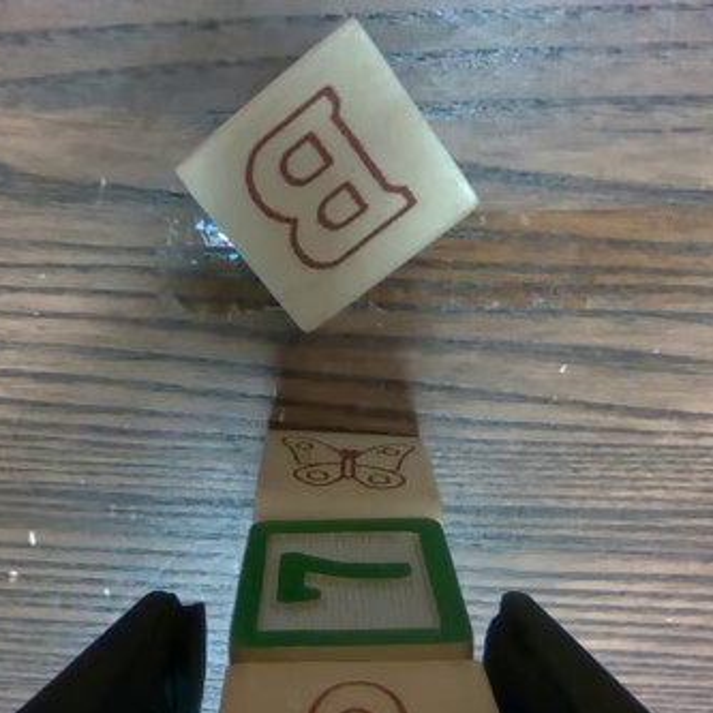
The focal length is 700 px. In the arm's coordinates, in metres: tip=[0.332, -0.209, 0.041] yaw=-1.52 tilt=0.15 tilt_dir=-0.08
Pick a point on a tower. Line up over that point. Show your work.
Tower: at (352, 583)
Spot straight below the gripper: (312, 480)
Offset right in the picture ≈ 0.005 m
Offset up in the picture ≈ 0.010 m, after correcting for the viewing angle (in raw pixels, the point is below the landing spot)
Picture right, in the arm's axes = (cos(yaw), sin(yaw)) = (cos(-1.52), sin(-1.52)) = (0.051, -0.999)
Picture up, in the arm's axes = (-sin(yaw), cos(yaw)) = (0.999, 0.051)
Move = offset right × picture right + offset up × picture up = 0.005 × (0.051, -0.999) + 0.010 × (0.999, 0.051) = (0.010, -0.004) m
Target = tip + move = (0.332, -0.209) + (0.010, -0.004) = (0.342, -0.213) m
Length of the move = √(0.010² + (-0.004)²) = 0.011 m
Lined up to begin with (within 0.02 m)? 0.011 < 0.02, so yes
